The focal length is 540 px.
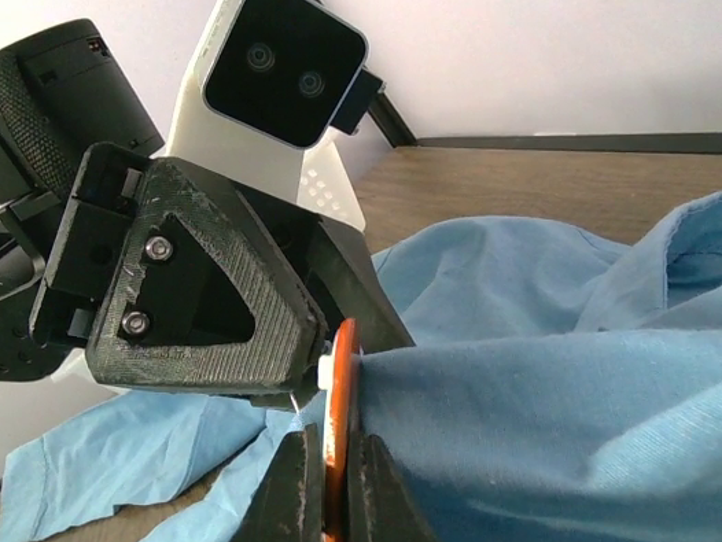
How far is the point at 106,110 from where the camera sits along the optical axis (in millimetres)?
206

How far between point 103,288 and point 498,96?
46.6cm

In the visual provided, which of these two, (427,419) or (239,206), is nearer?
(427,419)

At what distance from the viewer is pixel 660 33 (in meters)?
0.330

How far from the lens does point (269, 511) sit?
6.4 centimetres

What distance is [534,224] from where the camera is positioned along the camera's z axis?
0.320 metres

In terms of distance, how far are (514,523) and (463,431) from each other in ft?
0.062

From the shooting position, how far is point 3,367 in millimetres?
194

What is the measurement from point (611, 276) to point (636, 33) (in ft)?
0.617

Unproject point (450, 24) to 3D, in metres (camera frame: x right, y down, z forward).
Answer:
(0.085, -0.233, 0.505)

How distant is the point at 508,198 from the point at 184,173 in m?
0.324

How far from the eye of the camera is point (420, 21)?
0.546 meters

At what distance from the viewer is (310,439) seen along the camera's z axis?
0.288ft

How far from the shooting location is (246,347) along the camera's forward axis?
0.378 feet

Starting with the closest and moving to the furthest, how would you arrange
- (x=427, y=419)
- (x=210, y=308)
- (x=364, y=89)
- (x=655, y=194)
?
(x=427, y=419) → (x=210, y=308) → (x=364, y=89) → (x=655, y=194)

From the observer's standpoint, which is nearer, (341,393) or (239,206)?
(341,393)

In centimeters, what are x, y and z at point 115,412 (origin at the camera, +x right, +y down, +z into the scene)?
(-23.4, 13.5, 50.2)

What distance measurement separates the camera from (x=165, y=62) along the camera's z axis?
27.54 inches

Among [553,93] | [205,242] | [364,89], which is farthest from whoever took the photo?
[553,93]

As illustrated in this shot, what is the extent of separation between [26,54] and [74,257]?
9.1cm

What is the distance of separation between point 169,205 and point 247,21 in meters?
0.062

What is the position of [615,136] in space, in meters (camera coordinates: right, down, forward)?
(0.201, -0.106, 0.425)

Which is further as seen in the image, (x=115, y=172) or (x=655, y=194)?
(x=655, y=194)
